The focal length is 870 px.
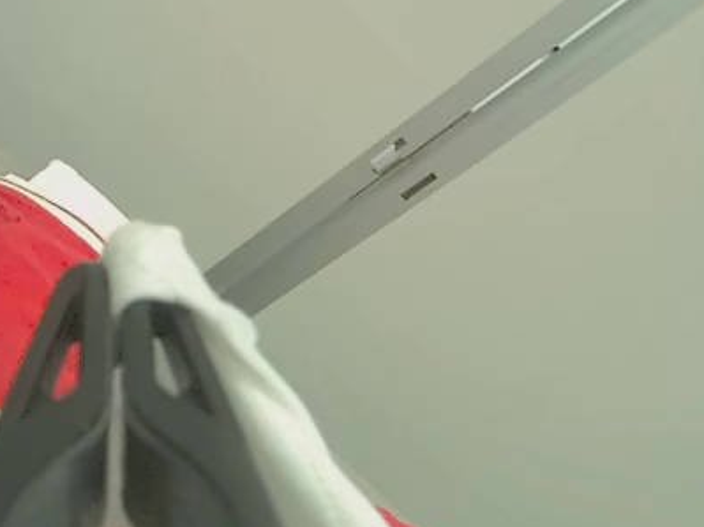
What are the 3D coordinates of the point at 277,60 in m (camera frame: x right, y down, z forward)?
(-0.062, -0.174, 0.751)

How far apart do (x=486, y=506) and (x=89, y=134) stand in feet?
2.07

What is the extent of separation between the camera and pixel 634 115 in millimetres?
844

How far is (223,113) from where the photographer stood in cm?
76.5

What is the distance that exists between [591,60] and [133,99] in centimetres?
38.8

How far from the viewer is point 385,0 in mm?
746

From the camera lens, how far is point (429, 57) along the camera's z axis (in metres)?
0.78

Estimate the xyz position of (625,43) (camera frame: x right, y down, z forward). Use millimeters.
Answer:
(219, -185, 806)

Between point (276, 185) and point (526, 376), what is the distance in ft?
1.14

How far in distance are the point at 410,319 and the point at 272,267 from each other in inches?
6.01

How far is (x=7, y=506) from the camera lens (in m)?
0.07

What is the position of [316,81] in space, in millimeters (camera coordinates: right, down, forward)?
(-30, -158, 769)

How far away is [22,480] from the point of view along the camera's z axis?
0.07 m

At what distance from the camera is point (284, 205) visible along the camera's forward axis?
825mm

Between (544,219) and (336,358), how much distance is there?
0.783 ft

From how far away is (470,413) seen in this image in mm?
994

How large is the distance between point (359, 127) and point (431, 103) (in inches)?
2.51

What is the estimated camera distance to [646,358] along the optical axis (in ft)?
3.25
